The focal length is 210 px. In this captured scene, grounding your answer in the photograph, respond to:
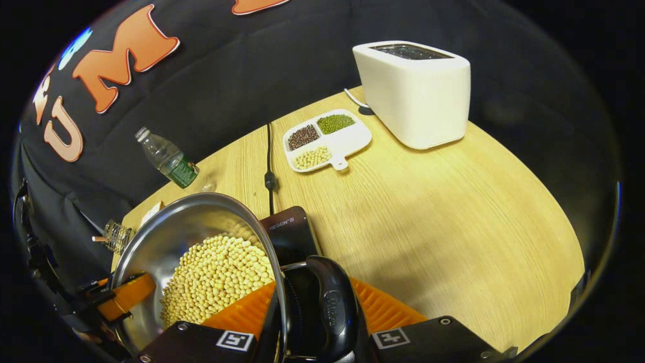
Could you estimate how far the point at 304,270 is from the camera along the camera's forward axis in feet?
0.429

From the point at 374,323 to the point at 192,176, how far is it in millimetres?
440

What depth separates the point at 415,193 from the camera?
25.6 cm

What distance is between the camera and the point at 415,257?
20.1 centimetres

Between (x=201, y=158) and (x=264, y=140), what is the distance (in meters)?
0.299

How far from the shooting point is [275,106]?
569 millimetres

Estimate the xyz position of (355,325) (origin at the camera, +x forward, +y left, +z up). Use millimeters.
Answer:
(76, -18, -79)

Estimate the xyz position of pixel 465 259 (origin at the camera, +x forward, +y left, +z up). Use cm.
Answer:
(17.5, -16.4, -9.5)

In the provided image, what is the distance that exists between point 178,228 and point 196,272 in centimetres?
6.5

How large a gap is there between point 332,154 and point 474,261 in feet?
0.917

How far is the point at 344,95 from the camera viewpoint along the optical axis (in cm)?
51.1

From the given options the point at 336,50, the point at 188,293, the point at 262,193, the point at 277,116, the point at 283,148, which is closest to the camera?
the point at 188,293

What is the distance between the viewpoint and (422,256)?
0.651 ft

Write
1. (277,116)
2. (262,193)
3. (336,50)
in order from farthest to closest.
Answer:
(277,116), (336,50), (262,193)

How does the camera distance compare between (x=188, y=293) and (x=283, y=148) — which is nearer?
(x=188, y=293)

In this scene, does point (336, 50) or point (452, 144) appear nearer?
point (452, 144)

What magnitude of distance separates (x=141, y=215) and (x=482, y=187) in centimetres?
89.8

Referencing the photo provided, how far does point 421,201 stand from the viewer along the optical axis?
245 mm

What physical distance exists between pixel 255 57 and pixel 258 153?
308mm

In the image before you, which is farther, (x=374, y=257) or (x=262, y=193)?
(x=262, y=193)

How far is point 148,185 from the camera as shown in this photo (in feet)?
1.963

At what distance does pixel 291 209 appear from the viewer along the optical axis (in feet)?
0.810

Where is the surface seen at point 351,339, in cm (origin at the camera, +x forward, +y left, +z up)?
(6.9, -1.6, -8.5)
